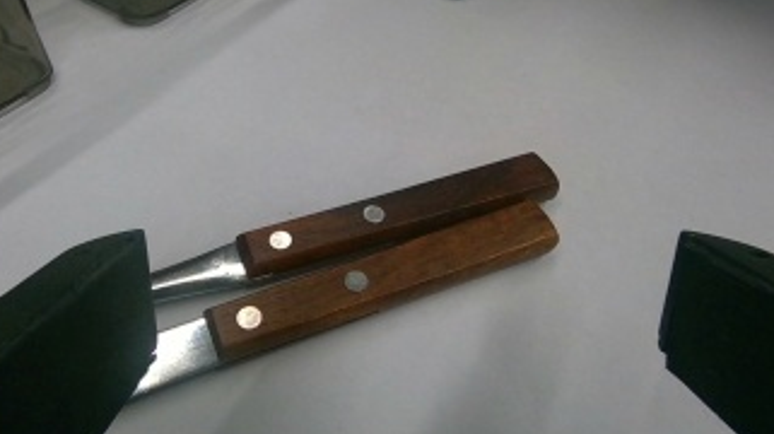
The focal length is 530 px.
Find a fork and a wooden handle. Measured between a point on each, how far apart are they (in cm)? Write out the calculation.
Fork: pixel (283, 249), depth ≈ 13.6 cm
Wooden handle: pixel (343, 292), depth ≈ 13.2 cm
Gap in the image plane ≈ 1.9 cm
Depth gap = 13.6 − 13.2 = 0.4 cm
Straight-line distance = √(gap in the image plane² + depth gap²) = √(1.9² + 0.4²) = 1.9 cm
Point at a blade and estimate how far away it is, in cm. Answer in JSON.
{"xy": [184, 355], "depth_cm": 12.2}
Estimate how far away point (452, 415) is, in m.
0.126
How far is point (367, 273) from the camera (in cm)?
13.6
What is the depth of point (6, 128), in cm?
16.4
